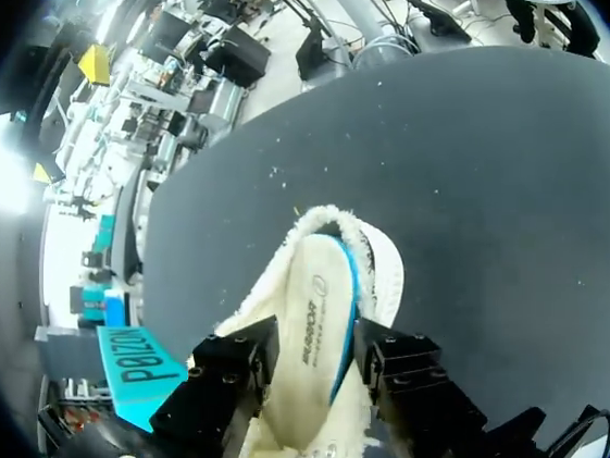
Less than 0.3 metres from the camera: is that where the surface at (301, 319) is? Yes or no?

Yes

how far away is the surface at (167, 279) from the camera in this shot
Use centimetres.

39 centimetres

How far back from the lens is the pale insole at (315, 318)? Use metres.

0.12 metres

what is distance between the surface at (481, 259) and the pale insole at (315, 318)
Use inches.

4 inches

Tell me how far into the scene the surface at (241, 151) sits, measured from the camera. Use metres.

0.29 metres

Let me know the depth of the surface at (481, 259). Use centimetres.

11 centimetres

